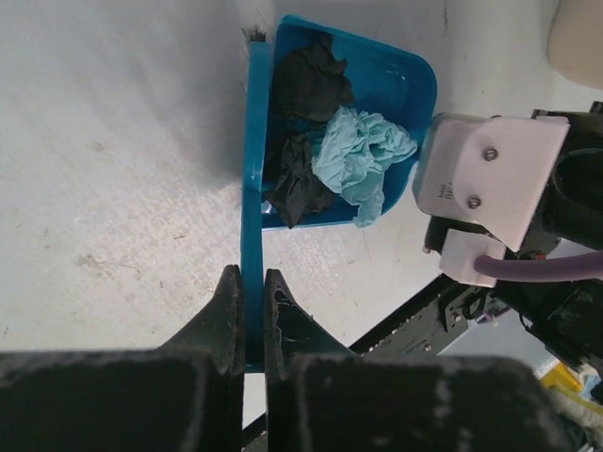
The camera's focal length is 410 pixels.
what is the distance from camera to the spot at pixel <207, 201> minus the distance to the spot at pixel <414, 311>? -21.9 cm
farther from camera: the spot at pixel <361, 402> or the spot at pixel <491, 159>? the spot at pixel <491, 159>
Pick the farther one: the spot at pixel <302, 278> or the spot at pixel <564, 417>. the spot at pixel <564, 417>
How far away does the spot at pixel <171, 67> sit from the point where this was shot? 20.2 cm
